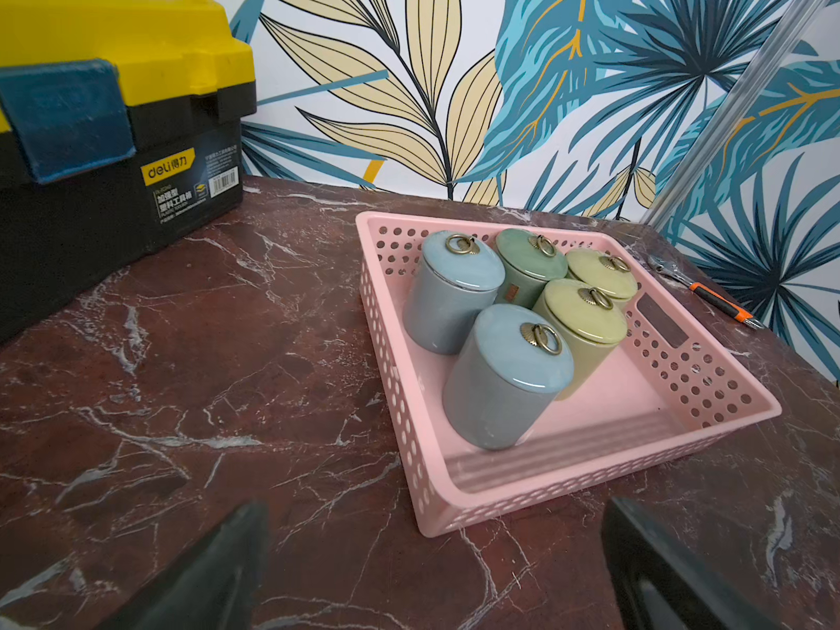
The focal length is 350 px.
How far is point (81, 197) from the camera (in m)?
0.248
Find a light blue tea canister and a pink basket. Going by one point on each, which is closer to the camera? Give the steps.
Light blue tea canister: at (460, 270), depth: about 29.9 cm
Pink basket: at (671, 392), depth: about 38.9 cm
Comparison: 29.9 < 38.9
Closer to the camera: light blue tea canister
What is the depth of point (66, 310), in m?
0.273
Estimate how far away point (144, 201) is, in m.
0.298
